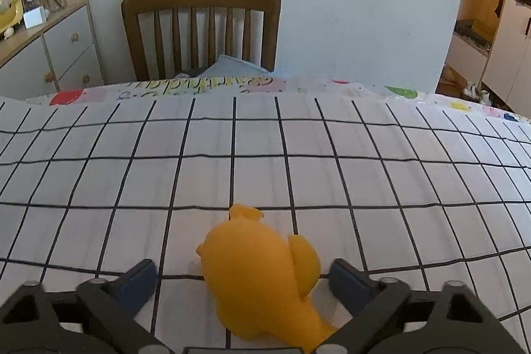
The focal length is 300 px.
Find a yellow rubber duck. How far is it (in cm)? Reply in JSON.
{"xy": [262, 277], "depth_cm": 12.6}
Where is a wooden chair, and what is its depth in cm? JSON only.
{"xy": [211, 32], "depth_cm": 79.3}
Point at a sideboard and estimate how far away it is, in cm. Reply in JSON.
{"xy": [40, 51], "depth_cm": 51.9}
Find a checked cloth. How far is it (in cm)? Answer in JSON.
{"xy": [84, 180], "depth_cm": 20.7}
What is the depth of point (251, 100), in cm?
27.6
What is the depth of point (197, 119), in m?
0.255
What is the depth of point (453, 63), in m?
2.098
